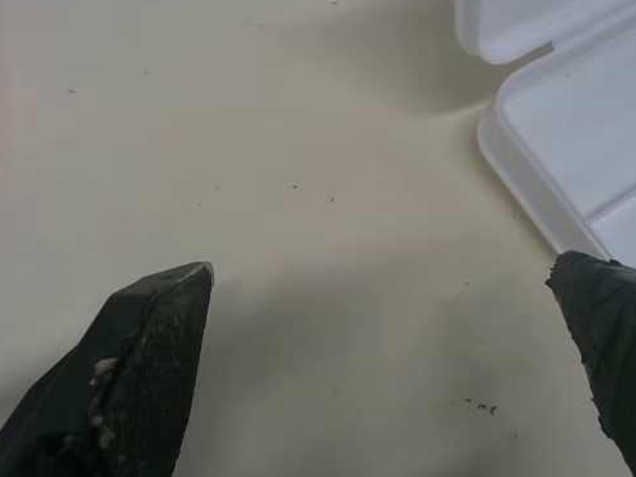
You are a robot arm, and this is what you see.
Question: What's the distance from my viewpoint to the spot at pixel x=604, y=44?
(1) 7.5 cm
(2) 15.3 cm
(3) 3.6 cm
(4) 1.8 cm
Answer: 2

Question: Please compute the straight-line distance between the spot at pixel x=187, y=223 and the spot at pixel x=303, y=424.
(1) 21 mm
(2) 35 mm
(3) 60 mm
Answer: 3

